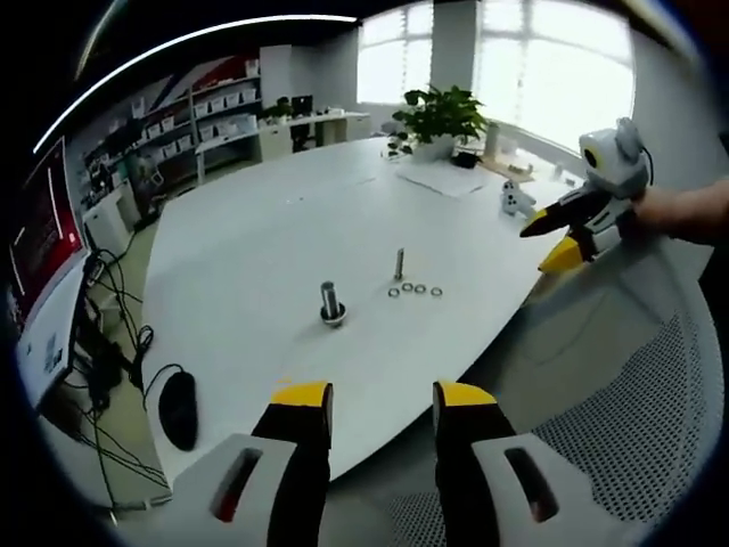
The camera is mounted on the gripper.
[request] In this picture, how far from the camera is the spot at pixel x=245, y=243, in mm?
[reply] 473 mm
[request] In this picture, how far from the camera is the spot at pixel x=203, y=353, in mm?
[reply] 275 mm
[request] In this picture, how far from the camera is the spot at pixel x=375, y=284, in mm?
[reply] 389 mm
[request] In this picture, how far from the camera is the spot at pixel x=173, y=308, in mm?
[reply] 329 mm
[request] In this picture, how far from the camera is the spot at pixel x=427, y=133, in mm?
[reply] 850 mm
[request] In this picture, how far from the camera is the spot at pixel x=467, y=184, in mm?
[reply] 744 mm
